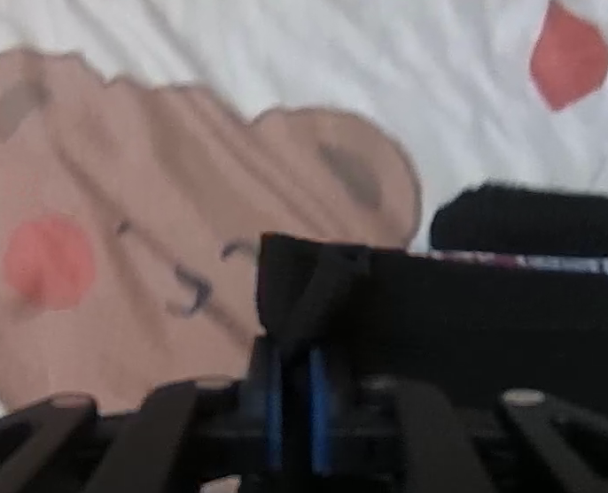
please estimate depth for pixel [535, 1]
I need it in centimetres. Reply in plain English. In this image, the depth of pixel [535, 1] is roughly 35.3 cm.
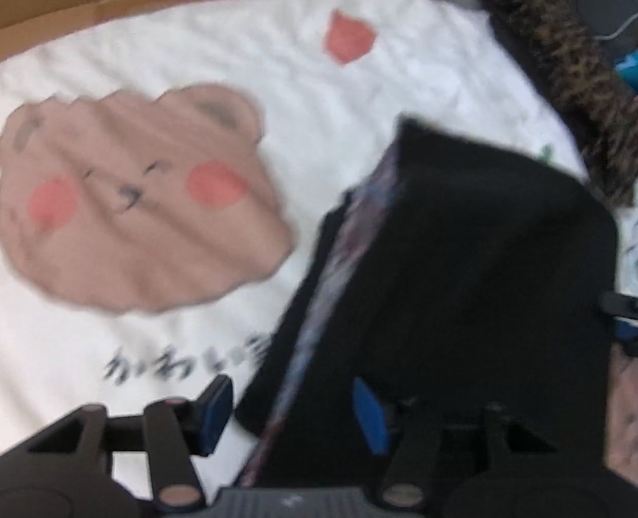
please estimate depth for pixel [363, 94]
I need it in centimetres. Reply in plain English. In this image, the depth of pixel [363, 94] is roughly 29.2 cm.
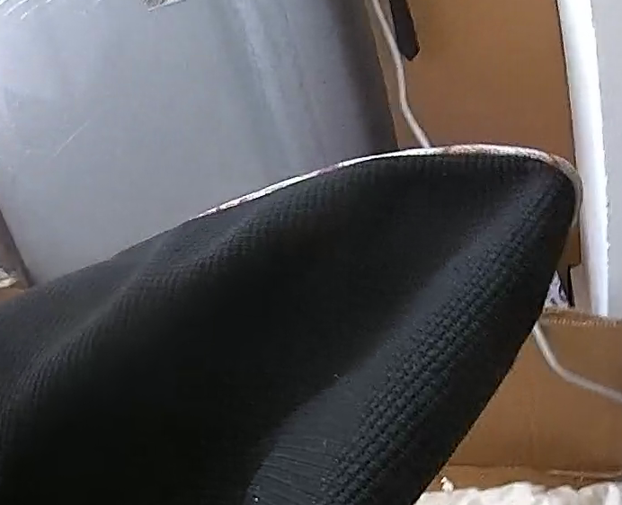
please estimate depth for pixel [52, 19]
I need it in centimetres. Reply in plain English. In this image, the depth of pixel [52, 19] is roughly 70.2 cm.
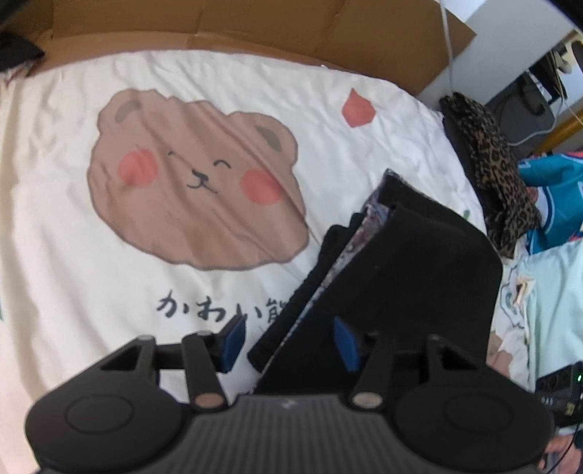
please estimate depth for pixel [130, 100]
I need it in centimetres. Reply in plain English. In this image, the depth of pixel [130, 100] is roughly 20.4 cm.
